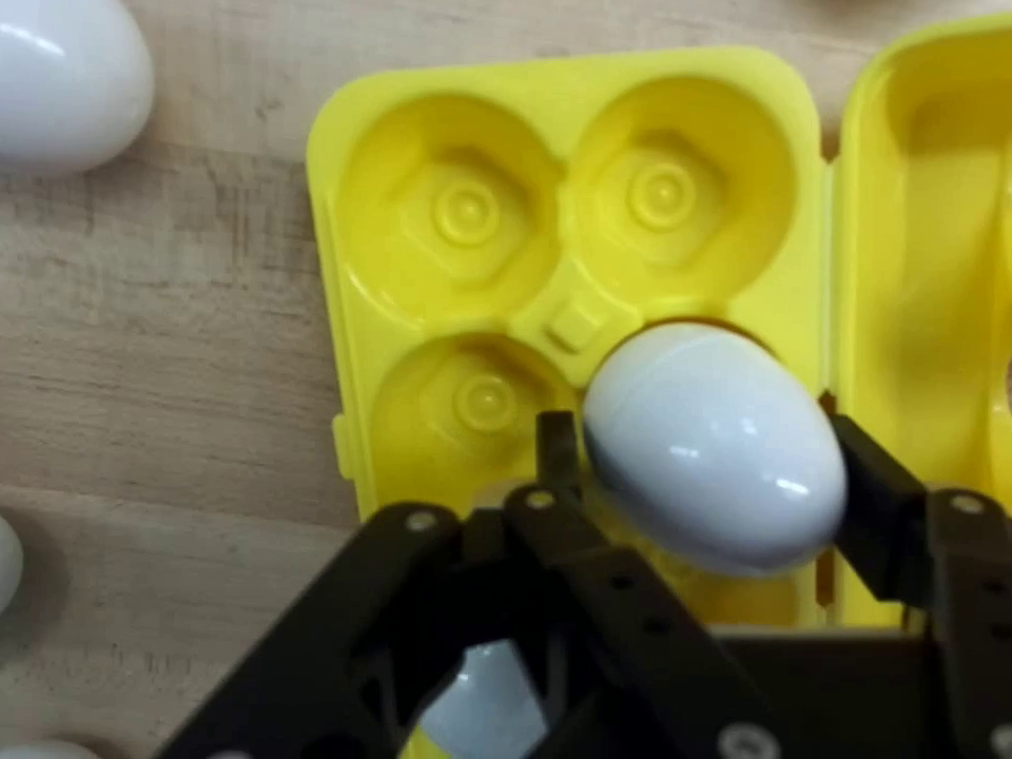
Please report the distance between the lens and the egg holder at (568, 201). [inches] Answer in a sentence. The camera sees the egg holder at (568, 201) at a depth of 6.4 inches.
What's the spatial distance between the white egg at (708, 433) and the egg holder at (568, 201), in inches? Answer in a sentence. The straight-line distance between the white egg at (708, 433) and the egg holder at (568, 201) is 2.3 inches.
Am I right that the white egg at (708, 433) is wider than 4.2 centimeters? yes
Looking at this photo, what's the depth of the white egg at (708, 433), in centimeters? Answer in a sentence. From the viewpoint of this photo, the white egg at (708, 433) is 14.1 centimeters away.
